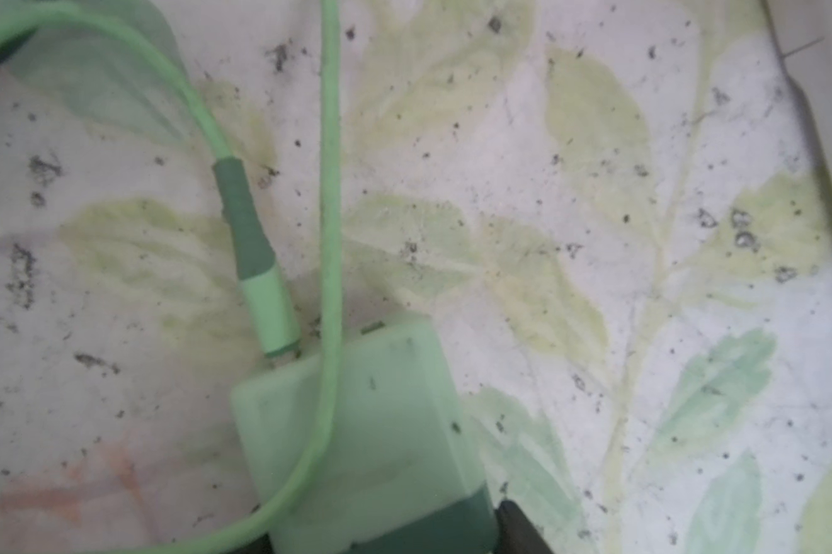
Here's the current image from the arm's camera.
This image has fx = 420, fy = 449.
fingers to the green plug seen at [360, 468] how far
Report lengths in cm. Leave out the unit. 2.9
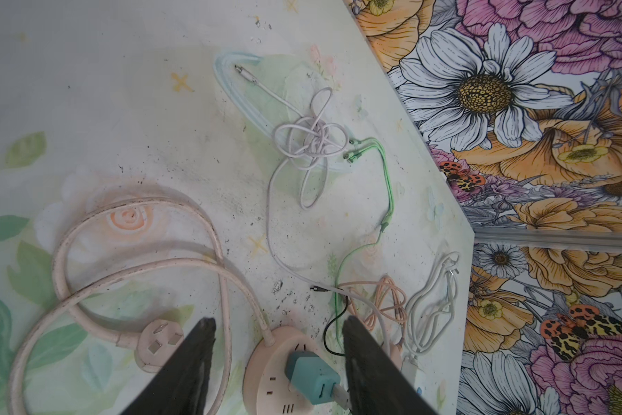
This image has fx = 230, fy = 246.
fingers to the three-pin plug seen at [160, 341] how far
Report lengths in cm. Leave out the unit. 15.4
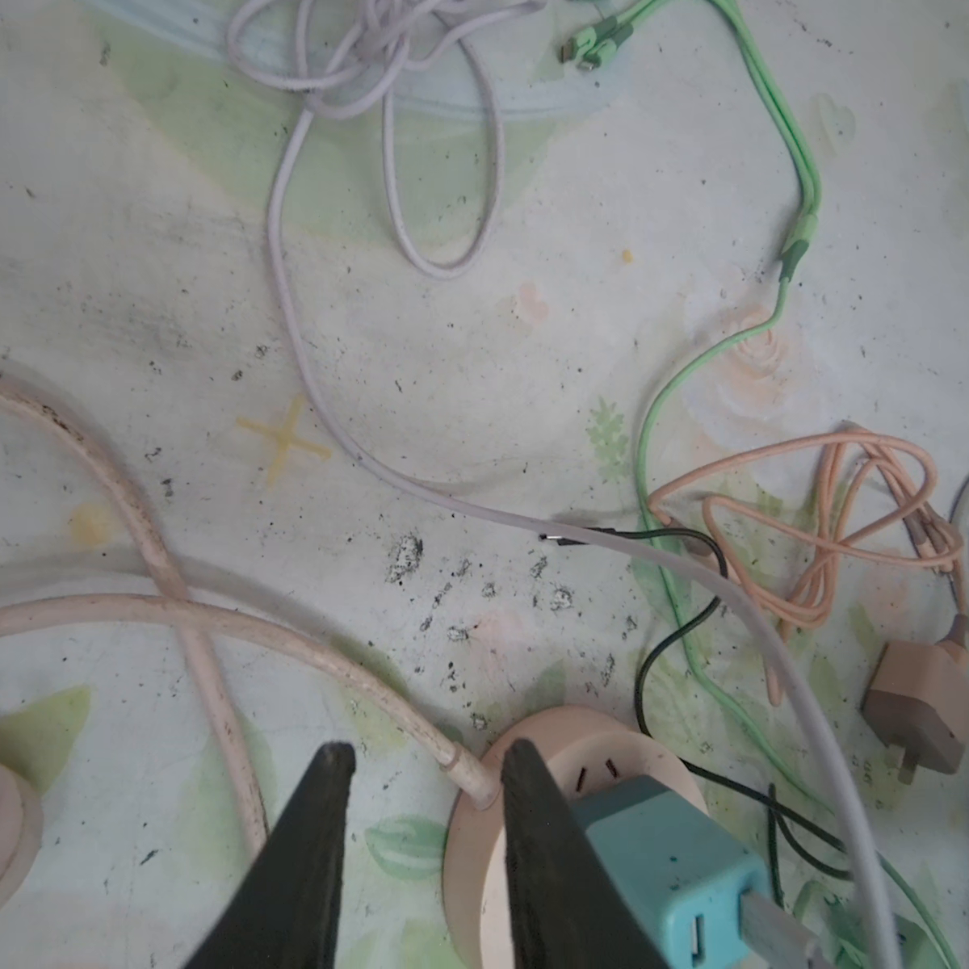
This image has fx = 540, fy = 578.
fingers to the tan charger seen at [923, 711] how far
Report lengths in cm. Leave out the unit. 30.3
